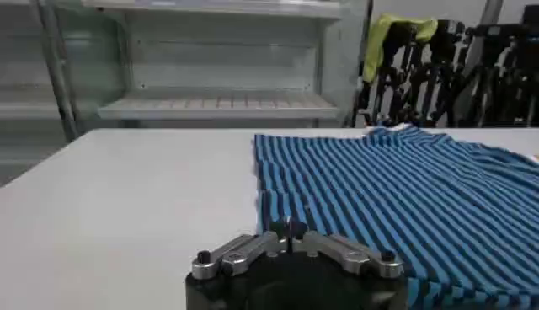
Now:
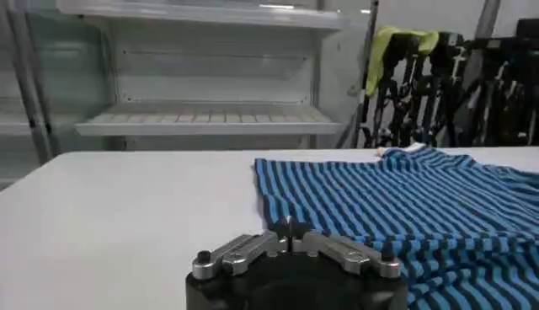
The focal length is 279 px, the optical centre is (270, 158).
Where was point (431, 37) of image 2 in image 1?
[430, 25]
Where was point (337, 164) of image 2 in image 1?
[326, 139]
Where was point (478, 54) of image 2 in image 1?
[479, 41]
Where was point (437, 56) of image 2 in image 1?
[438, 44]
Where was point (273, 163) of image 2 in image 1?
[270, 138]
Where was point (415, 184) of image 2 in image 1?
[392, 156]
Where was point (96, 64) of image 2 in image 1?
[113, 53]
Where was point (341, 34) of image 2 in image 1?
[341, 23]
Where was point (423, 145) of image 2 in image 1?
[409, 125]
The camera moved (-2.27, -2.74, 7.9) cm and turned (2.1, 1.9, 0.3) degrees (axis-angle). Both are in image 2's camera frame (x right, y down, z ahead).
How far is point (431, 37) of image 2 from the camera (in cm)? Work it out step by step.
Same point in image 1: (430, 25)
Lens distortion: small
With the camera's turn undone = (430, 25) rotated by (-2.1, -1.9, -0.3) degrees = (415, 39)
Disparity in x = 415 - 431 = -16 px
Pixels from centre = 415 - 270 = 145 px
Depth = (focal length × move right - pixels from centre × move ahead) / disparity = (279 × (-2.27) - 145 × 7.9) / (-16) = (-633.33 - 1145.5) / (-16) = -1778.83 / (-16) = 111.2 cm
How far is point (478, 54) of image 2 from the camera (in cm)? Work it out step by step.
Same point in image 1: (479, 41)
Lens distortion: small
With the camera's turn undone = (479, 41) rotated by (-2.1, -1.9, -0.3) degrees = (462, 54)
Disparity in x = 462 - 478 = -16 px
Pixels from centre = 462 - 270 = 192 px
Depth = (focal length × move right - pixels from centre × move ahead) / disparity = (279 × (-2.27) - 192 × 7.9) / (-16) = (-633.33 - 1516.8) / (-16) = -2150.13 / (-16) = 134.4 cm
